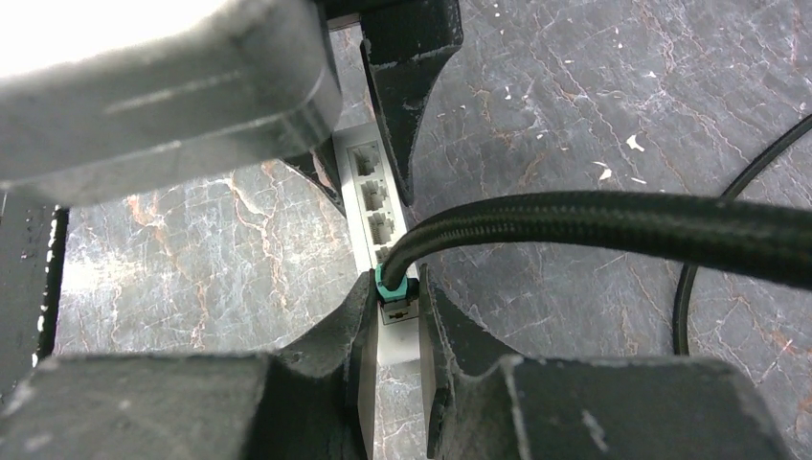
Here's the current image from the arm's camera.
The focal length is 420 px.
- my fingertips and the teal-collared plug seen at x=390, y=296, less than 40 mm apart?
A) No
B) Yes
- B) Yes
